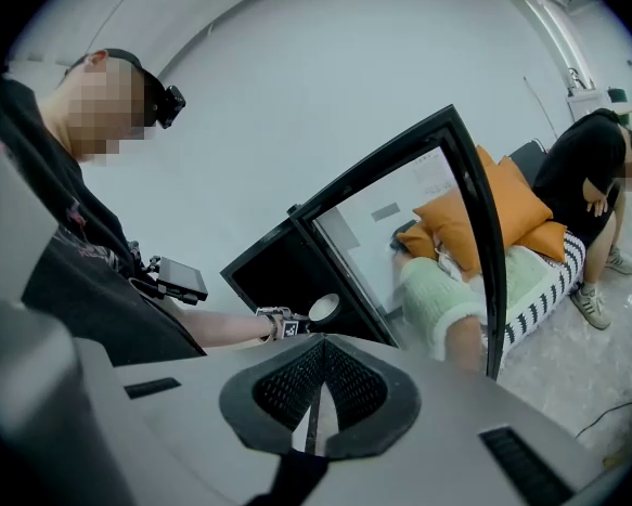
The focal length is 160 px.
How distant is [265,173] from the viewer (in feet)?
2.534

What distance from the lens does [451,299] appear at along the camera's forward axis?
395mm

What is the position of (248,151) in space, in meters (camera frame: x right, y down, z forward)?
(-0.351, -0.524, 0.742)

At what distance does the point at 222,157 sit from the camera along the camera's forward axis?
2.481ft

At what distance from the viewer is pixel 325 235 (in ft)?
1.316

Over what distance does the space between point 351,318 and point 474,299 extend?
401mm

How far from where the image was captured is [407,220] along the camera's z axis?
11.28 inches

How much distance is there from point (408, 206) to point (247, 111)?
3.117ft

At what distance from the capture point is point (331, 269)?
419 mm

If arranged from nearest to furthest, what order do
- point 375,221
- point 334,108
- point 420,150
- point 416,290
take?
point 420,150 < point 375,221 < point 416,290 < point 334,108

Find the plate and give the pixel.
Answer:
[323,307]

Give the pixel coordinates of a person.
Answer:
[593, 172]

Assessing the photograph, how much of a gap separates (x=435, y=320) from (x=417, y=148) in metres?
0.521

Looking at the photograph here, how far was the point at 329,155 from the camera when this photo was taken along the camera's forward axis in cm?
71.9

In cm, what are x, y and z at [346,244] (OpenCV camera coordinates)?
(7.4, -2.1, 39.5)

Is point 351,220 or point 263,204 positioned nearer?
point 351,220

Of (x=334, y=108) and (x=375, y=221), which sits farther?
(x=334, y=108)

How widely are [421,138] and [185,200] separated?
1.138 m

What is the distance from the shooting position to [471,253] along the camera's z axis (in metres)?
0.424
